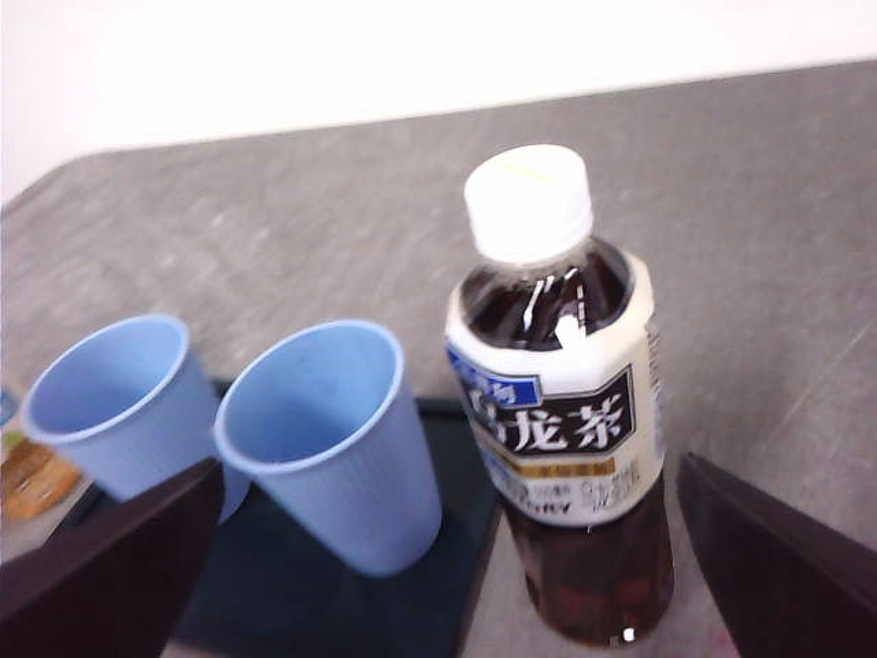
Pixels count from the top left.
Question: With the camera held level facing south, which way from centre lies the tray at (x=272, y=595), east or west?
[a] west [b] east
Answer: b

Question: If this photo were flipped upside down, would the bottle at (x=550, y=329) appear above the white cap at (x=528, y=198)?
[a] yes [b] no
Answer: a

Question: To reach the tray at (x=272, y=595) from the image centre, should the gripper move towards or away from the image's left edge?
[a] towards [b] away from
Answer: a

